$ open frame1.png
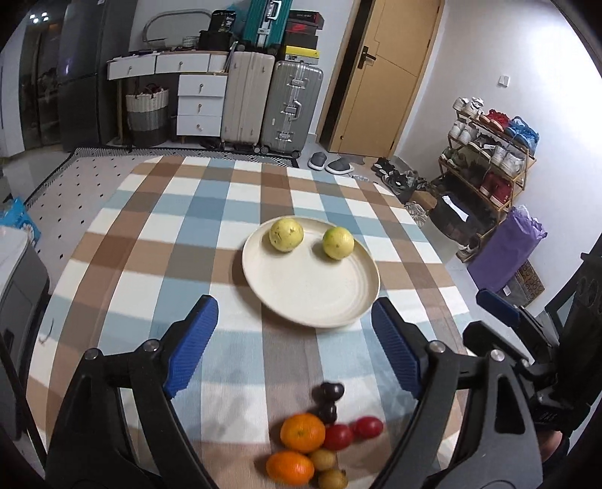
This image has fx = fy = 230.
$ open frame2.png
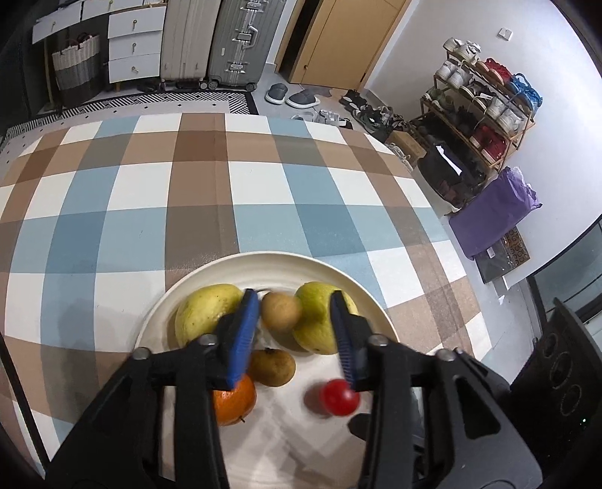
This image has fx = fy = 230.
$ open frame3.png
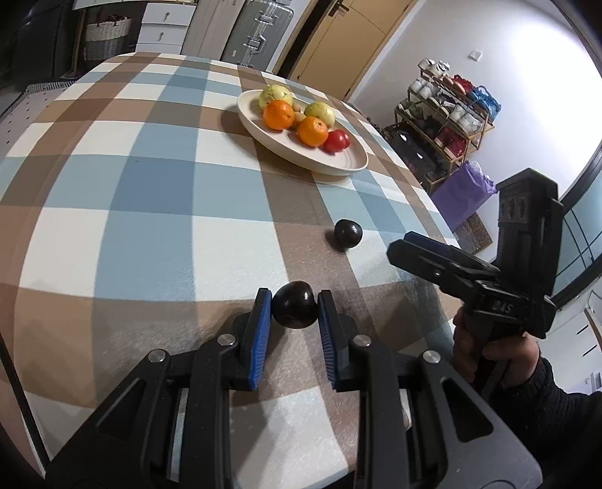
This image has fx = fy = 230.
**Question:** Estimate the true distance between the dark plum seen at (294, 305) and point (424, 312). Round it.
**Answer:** Around 21 cm.

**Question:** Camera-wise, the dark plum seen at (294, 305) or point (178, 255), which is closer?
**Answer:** The dark plum seen at (294, 305).

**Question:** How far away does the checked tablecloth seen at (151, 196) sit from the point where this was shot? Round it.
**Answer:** Around 17 cm.

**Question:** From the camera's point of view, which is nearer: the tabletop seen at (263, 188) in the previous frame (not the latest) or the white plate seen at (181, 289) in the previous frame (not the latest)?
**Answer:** The white plate.

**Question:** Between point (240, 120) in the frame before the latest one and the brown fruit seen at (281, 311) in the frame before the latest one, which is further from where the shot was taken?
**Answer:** Point (240, 120) in the frame before the latest one.

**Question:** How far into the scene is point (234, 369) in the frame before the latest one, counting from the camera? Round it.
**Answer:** Around 7 cm.

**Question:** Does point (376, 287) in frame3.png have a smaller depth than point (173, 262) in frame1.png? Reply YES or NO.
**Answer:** YES.

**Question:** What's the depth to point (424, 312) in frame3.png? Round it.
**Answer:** Around 24 cm.

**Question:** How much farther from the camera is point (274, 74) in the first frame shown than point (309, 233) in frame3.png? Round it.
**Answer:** 128 cm.

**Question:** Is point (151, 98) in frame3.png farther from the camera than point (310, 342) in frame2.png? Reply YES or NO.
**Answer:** YES.

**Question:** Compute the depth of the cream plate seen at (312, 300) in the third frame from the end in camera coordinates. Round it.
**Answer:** Around 30 cm.

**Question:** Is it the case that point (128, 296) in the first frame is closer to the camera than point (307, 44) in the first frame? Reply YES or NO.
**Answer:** YES.

